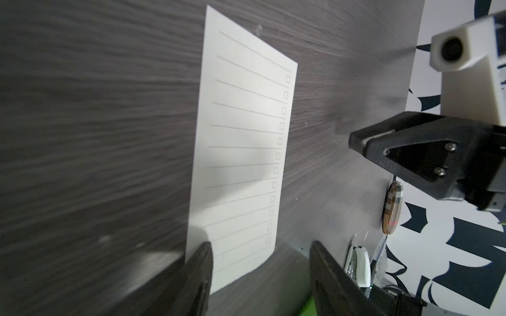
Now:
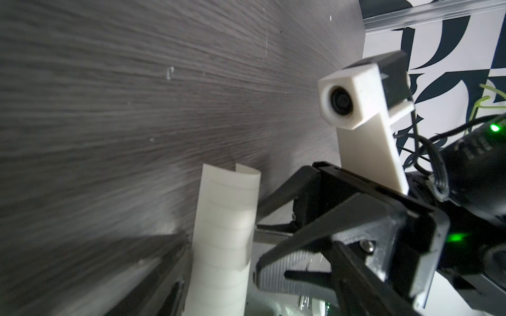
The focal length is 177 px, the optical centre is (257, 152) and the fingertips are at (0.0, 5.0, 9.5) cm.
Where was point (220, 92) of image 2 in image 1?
[290, 50]
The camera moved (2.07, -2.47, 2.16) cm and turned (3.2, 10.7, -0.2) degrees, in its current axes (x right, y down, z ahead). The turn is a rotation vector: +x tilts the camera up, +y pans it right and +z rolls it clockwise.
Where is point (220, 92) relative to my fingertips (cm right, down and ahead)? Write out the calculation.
Match in image 1: (290, 50)
Lens distortion: small
Without the rotation = (290, 50) rotated by (-3.2, -10.7, 0.2) degrees = (256, 64)
Shift in x = 256 - 220 = 36 px
Pixels from centre = 256 - 257 = -1 px
Depth = (focal length * move right - pixels from centre * move ahead) / shift = (177 * 2.07 - (-1) * 2.16) / 36 = (366.39 - (-2.16)) / 36 = 368.55 / 36 = 10.2 cm
Right of the camera ~ -2.1 cm
Down from the camera ~ -3.2 cm
From the fingertips = (right, down, depth) - fingertips = (-2.1, -3.2, 10.2) - (0.0, 5.0, 9.5) = (-2.1, -8.2, 0.7) cm
Between the fingers? no
